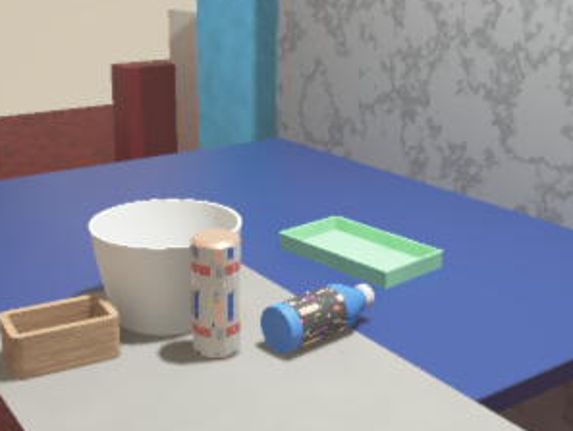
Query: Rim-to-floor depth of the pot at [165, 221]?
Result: 0.110 metres
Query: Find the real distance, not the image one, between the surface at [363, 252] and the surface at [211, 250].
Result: 0.405 metres
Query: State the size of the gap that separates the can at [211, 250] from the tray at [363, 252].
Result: 0.247 metres
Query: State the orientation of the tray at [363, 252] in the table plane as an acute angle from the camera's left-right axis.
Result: 47 degrees
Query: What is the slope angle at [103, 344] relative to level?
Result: 90 degrees
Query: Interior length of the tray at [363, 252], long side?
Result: 0.199 metres
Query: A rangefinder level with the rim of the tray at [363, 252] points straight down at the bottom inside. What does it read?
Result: 0.022 metres
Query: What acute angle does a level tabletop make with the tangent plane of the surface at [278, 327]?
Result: 89 degrees
